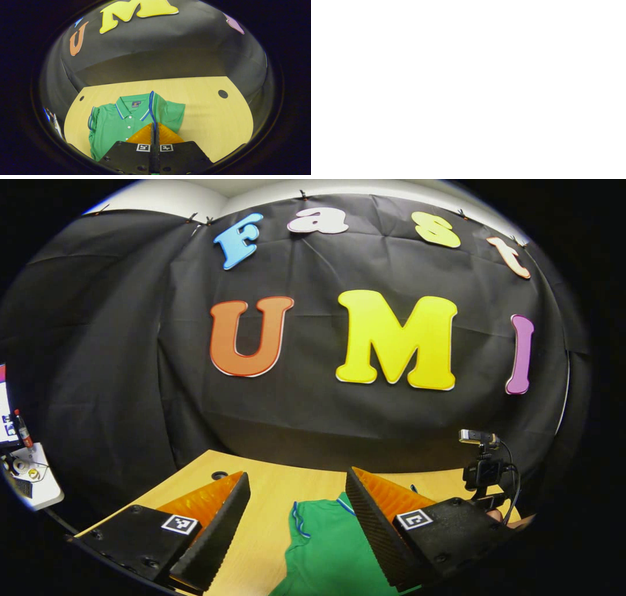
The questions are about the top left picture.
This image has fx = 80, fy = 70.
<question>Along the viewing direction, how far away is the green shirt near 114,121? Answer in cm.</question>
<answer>~23.6 cm</answer>
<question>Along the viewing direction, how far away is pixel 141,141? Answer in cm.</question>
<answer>~7.4 cm</answer>
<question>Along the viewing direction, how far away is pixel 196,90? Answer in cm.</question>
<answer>~30.3 cm</answer>
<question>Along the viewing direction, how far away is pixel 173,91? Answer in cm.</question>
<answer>~31.9 cm</answer>
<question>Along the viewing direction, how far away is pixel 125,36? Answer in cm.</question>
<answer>~20.6 cm</answer>
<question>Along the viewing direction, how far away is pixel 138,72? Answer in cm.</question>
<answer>~35.3 cm</answer>
